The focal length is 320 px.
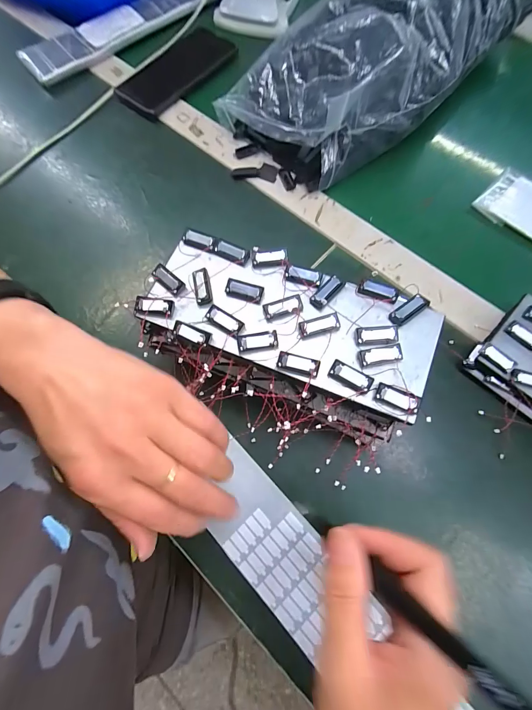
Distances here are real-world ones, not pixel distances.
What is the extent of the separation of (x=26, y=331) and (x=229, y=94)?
33.4 centimetres

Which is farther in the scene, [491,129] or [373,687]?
[491,129]

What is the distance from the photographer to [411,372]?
0.208m

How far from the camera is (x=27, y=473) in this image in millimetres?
234

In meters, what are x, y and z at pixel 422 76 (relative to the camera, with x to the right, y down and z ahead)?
(0.159, -0.285, 0.325)

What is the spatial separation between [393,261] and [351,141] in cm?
13.0

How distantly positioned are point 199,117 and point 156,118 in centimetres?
5.2

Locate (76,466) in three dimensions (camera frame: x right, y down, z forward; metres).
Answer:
(-0.095, 0.056, 0.159)

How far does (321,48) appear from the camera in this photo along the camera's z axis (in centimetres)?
32.9

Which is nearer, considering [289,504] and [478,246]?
[289,504]

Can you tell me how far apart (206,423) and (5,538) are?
143 mm

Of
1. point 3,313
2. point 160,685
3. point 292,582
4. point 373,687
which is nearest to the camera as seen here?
point 373,687

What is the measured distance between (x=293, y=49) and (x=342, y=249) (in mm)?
224

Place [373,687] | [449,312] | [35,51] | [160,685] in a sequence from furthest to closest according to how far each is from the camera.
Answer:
[160,685], [35,51], [449,312], [373,687]

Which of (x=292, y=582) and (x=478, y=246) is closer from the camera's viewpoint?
(x=292, y=582)

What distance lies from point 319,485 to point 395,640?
0.367 feet

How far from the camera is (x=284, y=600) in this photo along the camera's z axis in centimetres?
23.8

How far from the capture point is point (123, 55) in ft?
1.403

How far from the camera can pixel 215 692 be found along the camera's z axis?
0.790 meters

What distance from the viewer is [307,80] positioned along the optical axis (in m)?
0.343

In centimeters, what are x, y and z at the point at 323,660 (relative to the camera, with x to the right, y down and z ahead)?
(2.8, 14.8, 15.4)

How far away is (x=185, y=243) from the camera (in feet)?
0.801

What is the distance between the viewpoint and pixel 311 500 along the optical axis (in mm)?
257
